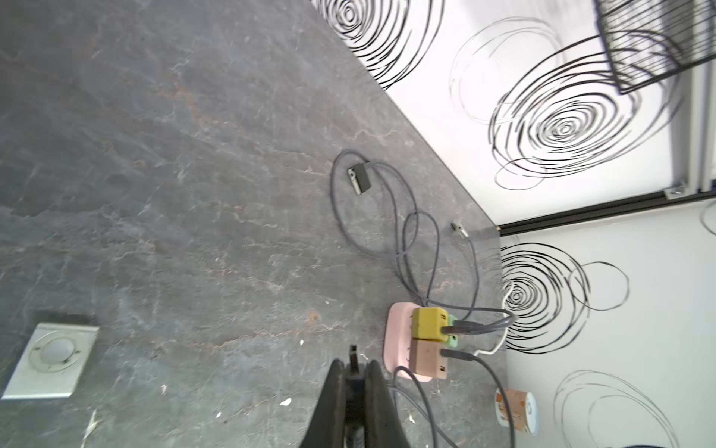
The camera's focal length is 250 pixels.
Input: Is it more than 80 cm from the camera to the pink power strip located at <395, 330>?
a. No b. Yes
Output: a. No
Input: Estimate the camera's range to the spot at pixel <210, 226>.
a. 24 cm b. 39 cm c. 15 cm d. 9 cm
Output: a. 24 cm
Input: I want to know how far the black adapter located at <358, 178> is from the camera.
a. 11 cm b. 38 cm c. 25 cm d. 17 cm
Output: b. 38 cm
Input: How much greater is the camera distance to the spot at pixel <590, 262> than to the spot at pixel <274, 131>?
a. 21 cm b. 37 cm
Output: b. 37 cm
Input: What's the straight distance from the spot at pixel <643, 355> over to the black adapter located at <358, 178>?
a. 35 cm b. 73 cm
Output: b. 73 cm
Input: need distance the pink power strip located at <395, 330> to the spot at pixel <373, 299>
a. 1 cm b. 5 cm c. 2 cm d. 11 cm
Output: b. 5 cm
